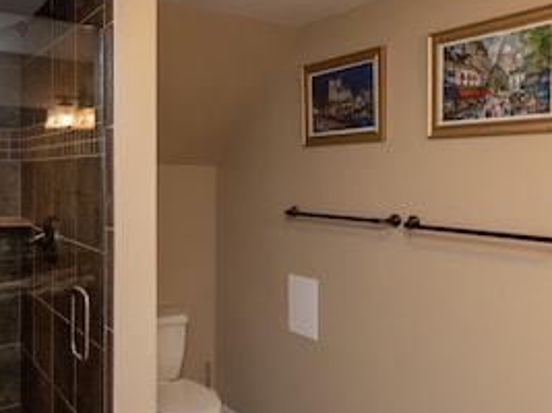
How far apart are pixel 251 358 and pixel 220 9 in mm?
1816

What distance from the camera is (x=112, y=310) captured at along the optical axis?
5.07ft

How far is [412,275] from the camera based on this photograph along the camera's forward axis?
6.98 feet

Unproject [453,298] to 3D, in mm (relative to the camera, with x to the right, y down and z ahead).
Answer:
(627, 334, 1992)

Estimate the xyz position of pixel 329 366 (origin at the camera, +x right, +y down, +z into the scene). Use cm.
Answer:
(23, 74, 249)

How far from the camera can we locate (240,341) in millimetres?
3033

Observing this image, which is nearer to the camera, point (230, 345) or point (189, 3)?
point (189, 3)

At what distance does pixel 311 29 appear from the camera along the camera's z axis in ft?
8.30

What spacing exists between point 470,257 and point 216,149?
1586 mm

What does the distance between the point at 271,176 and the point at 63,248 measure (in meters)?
1.18

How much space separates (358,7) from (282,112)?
0.63 meters

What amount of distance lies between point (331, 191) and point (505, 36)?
3.09 ft

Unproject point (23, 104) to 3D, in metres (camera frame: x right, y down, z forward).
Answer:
(-1.10, -0.44, 2.24)

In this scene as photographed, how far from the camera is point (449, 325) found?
2.01m

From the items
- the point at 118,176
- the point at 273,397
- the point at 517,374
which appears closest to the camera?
the point at 118,176

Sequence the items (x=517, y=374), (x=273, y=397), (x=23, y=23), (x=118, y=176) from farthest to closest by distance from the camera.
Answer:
(x=273, y=397), (x=23, y=23), (x=517, y=374), (x=118, y=176)

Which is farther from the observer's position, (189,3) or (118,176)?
(189,3)

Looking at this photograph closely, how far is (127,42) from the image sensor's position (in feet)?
5.07

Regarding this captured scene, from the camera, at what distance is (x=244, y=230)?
298 centimetres

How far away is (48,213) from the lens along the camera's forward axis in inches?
81.5

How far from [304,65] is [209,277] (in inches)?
54.3

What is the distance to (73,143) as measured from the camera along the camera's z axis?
1.81m

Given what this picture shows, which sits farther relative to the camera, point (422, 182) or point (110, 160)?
point (422, 182)
